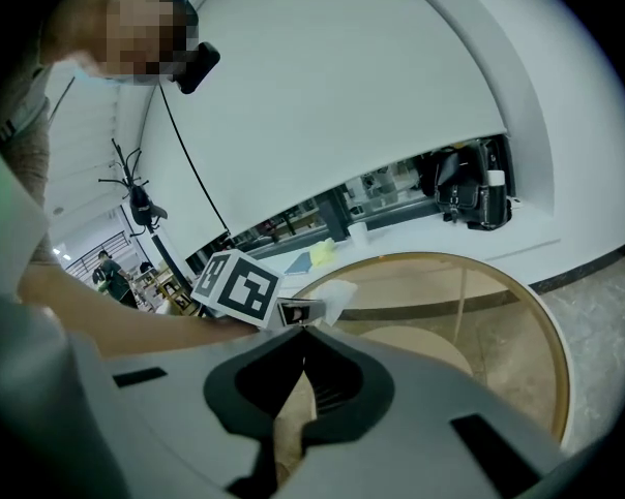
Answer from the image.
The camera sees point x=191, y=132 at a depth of 839 millimeters.
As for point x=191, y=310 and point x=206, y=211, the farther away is point x=191, y=310.
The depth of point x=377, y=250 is 628 millimeters.
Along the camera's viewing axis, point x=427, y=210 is 663 millimeters out.
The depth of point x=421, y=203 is 703 millimeters.
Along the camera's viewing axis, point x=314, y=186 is 733 millimeters out.
